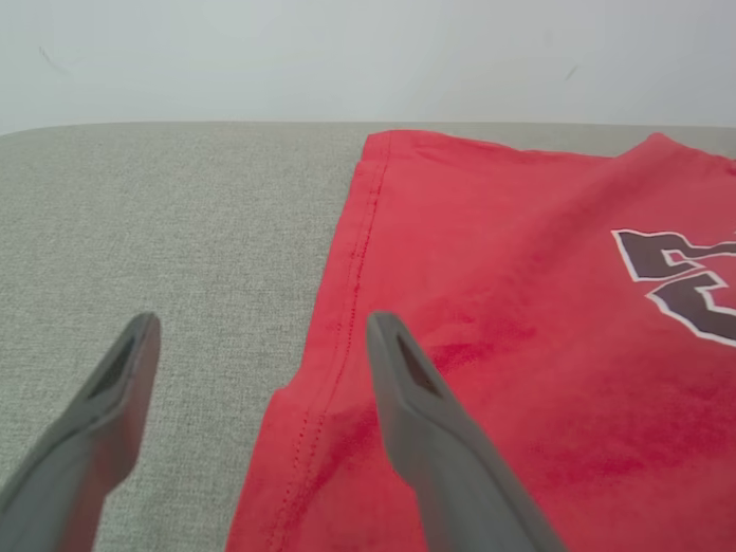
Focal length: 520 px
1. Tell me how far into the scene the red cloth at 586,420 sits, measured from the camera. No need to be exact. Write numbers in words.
one hundred eighty-eight millimetres
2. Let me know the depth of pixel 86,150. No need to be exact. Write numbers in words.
three hundred sixty-five millimetres
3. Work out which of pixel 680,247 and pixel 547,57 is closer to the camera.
pixel 680,247
